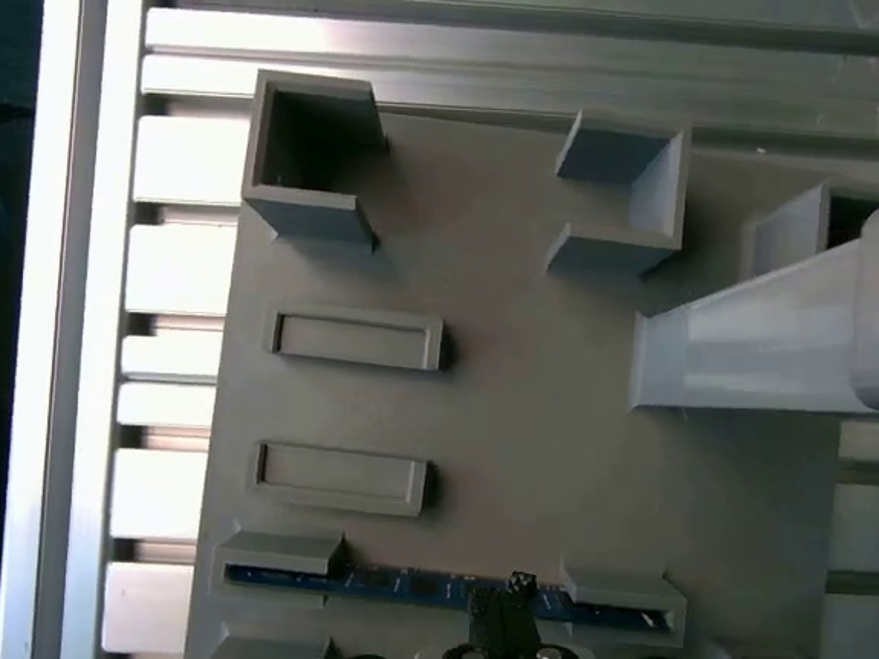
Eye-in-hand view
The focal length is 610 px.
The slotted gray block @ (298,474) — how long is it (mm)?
54 millimetres.
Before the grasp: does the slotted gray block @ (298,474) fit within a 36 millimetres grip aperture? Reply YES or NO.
YES.
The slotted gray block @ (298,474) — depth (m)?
0.197 metres.
